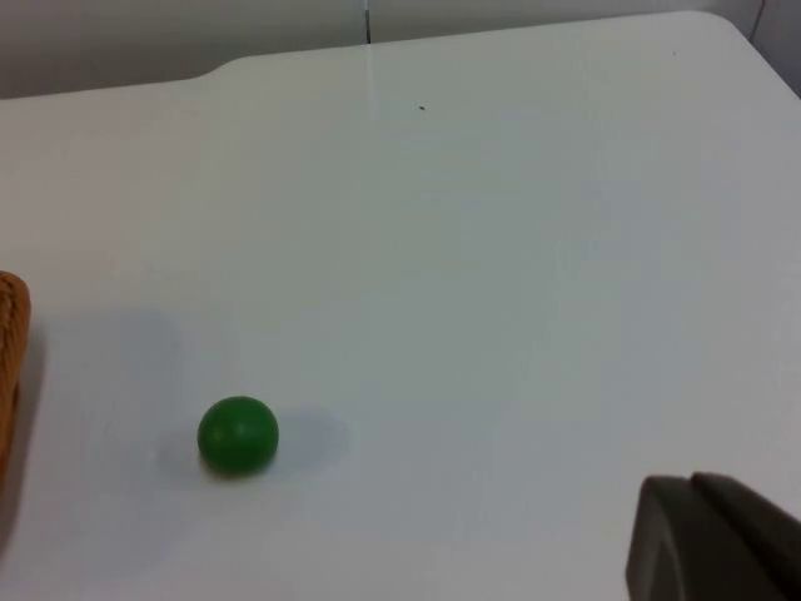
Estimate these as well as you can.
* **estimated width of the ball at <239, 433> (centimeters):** 4.5
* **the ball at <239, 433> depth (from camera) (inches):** 16.5
